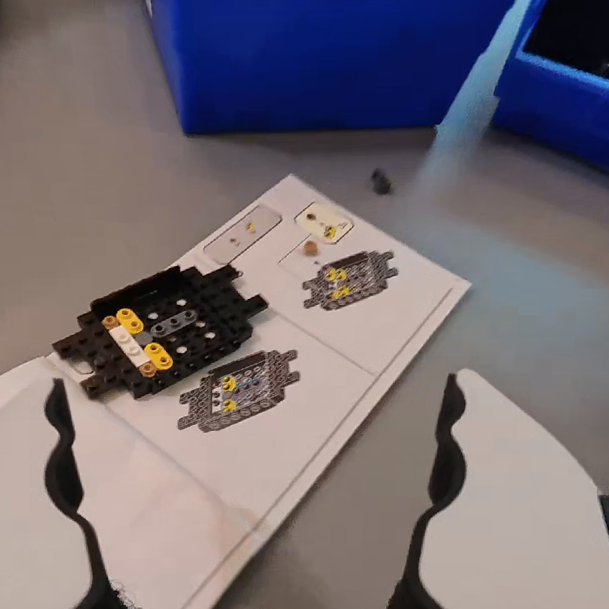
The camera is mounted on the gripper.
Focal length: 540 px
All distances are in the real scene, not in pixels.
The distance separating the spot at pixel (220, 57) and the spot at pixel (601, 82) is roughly 23.9 cm.
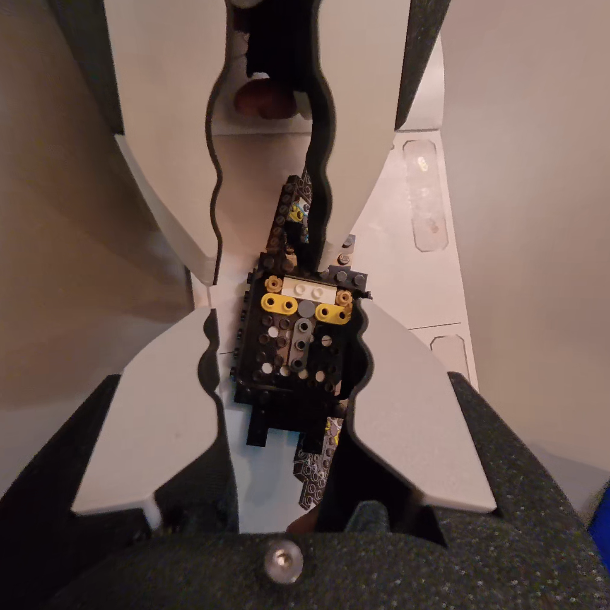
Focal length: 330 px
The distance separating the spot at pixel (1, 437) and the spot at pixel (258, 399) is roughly 10.6 cm.
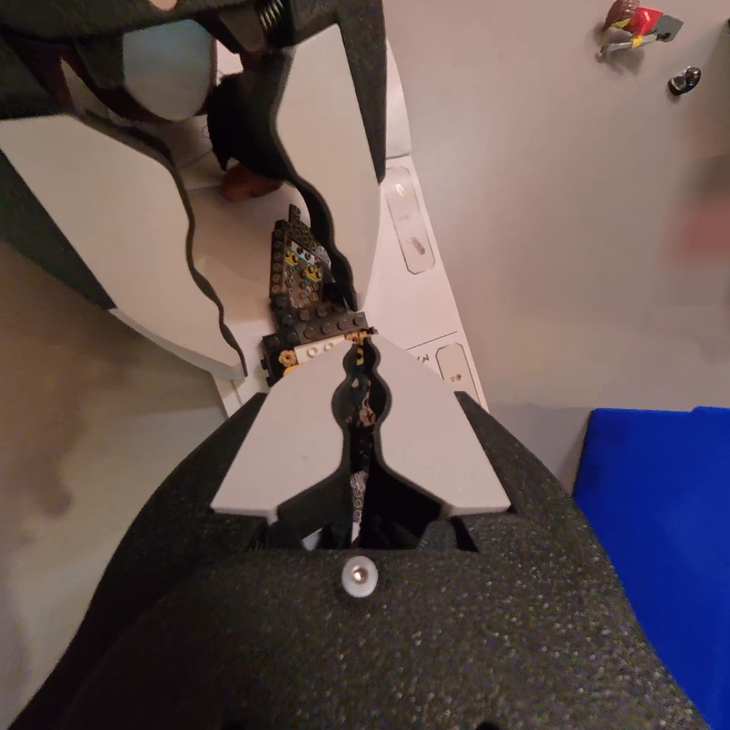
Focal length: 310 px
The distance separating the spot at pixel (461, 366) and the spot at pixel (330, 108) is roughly 12.9 cm.
